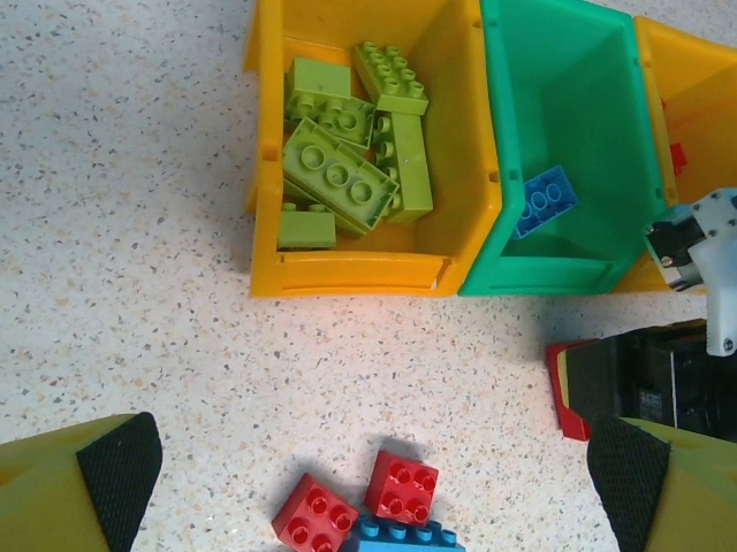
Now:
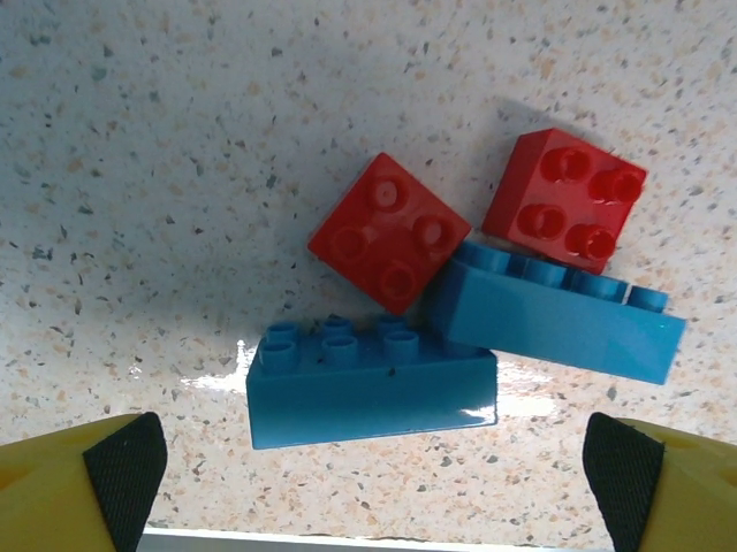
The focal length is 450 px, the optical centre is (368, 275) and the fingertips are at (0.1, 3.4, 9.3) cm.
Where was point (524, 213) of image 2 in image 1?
[384, 499]
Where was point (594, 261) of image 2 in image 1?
[419, 522]
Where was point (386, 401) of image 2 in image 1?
out of view
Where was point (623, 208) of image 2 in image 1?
[430, 491]
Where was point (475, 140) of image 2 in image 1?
[356, 456]
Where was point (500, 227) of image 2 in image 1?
[373, 506]
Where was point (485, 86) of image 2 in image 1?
[360, 429]
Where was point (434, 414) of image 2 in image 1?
out of view
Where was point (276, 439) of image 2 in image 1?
out of view
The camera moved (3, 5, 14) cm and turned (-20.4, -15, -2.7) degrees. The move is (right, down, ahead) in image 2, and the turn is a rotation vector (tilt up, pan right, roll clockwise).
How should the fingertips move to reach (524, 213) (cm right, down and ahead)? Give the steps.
Match in image 1: (384, 499)
Lens distortion: small
Corrected for the turn = (384, 499) rotated by (20.4, 15, 2.7) degrees = (493, 330)
Disparity in y = 330 - 213 = 117 px
Pixels from centre = 330 - 275 = 55 px
Depth = (focal length · move down - pixels from centre · move ahead) / disparity = (450 · 5 - 55 · 14) / 117 = (2250 - 770) / 117 = 1480 / 117 = 12.6 cm
Right of the camera = (x - centre x) · depth / focal length = (524 - 368) · 12.6 / 450 = 4.4 cm
Down from the camera = (y - centre y) · depth / focal length = (213 - 275) · 12.6 / 450 = -1.7 cm
Offset = (right, down, depth) - fingertips = (4.4, -1.7, 12.6) - (0.1, 3.4, 9.3) = (4.3, -5.1, 3.3) cm
Between the fingers? no
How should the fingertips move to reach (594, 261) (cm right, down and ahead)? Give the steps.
Match in image 1: (419, 522)
Lens distortion: small
Corrected for the turn = (419, 522) rotated by (20.4, 15, 2.7) degrees = (524, 353)
Disparity in y = 353 - 261 = 92 px
Pixels from centre = 353 - 275 = 78 px
Depth = (focal length · move down - pixels from centre · move ahead) / disparity = (450 · 5 - 78 · 14) / 92 = (2250 - 1092) / 92 = 1158 / 92 = 12.6 cm
Right of the camera = (x - centre x) · depth / focal length = (594 - 368) · 12.6 / 450 = 6.3 cm
Down from the camera = (y - centre y) · depth / focal length = (261 - 275) · 12.6 / 450 = -0.4 cm
Offset = (right, down, depth) - fingertips = (6.3, -0.4, 12.6) - (0.1, 3.4, 9.3) = (6.2, -3.8, 3.3) cm
Between the fingers? no
